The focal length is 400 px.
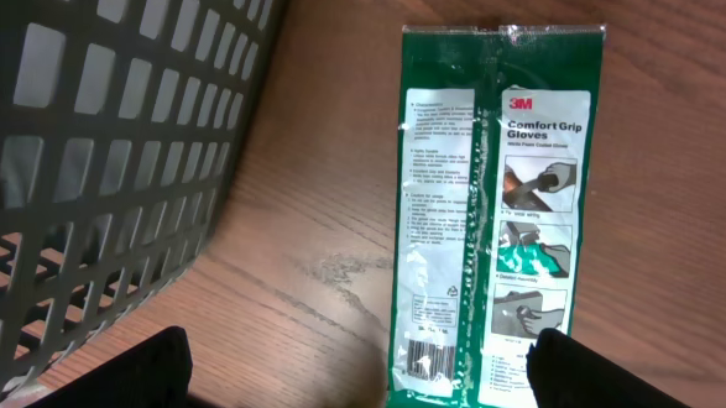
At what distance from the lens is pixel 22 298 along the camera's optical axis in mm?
149

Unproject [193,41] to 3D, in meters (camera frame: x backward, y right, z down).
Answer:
(-0.199, -0.085, -0.081)

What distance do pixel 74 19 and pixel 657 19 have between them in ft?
1.13

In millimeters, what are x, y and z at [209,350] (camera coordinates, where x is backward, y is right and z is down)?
(-360, -140, 133)

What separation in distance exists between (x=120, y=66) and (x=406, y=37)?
0.671ft

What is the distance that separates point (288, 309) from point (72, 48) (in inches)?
10.19

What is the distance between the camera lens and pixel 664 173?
292mm

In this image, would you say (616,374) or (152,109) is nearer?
(616,374)

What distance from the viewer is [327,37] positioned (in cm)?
31.7

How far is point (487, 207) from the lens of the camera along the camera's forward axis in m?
0.29

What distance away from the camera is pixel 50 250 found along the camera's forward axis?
158 mm

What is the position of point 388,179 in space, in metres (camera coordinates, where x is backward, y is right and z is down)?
(-0.321, 0.020, -0.019)

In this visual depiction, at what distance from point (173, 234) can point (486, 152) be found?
22.1 cm

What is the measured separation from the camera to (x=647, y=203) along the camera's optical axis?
29.6 cm

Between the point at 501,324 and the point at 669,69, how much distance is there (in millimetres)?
217

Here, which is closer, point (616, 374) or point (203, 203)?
point (616, 374)

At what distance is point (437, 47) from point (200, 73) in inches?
6.53

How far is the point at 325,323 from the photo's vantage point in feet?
1.12

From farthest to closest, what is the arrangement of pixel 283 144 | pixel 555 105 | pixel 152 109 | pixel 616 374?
1. pixel 283 144
2. pixel 555 105
3. pixel 152 109
4. pixel 616 374

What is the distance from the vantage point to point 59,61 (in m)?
0.13

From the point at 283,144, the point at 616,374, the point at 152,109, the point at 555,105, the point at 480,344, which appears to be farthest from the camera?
the point at 283,144

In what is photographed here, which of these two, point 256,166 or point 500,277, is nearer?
point 500,277

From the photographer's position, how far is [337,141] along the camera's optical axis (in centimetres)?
32.4
